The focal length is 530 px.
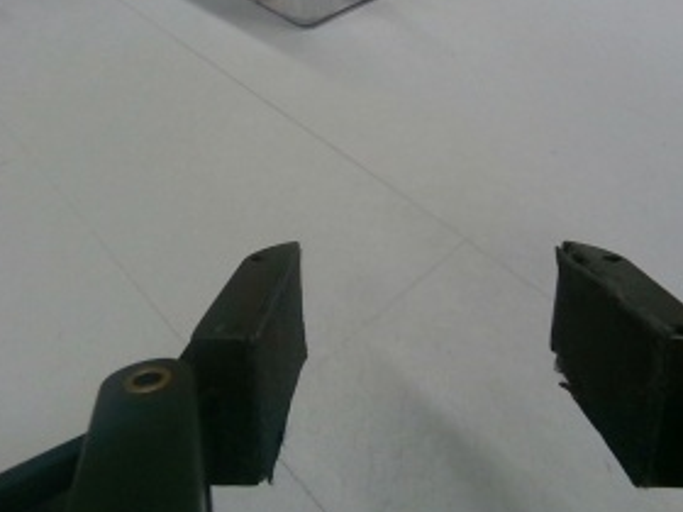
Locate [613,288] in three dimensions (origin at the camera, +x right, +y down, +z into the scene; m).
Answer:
(0.042, 0.005, 0.078)

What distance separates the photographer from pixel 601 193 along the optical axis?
0.190 metres

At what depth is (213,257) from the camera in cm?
18.6

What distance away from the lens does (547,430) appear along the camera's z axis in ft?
0.454

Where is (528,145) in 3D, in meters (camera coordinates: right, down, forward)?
(0.076, -0.045, 0.210)

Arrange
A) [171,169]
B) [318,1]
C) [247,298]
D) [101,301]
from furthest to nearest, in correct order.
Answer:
[318,1] > [171,169] > [101,301] > [247,298]

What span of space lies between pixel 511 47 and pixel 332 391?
0.644 feet

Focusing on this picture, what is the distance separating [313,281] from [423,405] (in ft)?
0.179

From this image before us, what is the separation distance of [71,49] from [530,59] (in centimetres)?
23.2

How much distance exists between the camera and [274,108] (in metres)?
0.237

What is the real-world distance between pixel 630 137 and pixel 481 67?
0.252 feet

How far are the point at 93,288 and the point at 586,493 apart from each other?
160 mm

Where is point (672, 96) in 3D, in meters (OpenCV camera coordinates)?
(0.147, -0.071, 0.223)

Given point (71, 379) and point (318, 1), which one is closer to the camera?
point (71, 379)

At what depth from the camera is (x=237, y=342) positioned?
0.071 meters

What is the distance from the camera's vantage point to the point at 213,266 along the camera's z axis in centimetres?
18.3

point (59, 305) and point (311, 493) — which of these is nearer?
point (311, 493)

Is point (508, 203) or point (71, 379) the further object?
point (508, 203)

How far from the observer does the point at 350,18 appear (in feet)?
0.930

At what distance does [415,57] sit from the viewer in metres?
0.256

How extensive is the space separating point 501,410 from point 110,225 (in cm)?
14.9

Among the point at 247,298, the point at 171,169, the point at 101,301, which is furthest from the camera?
the point at 171,169

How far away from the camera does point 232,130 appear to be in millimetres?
229
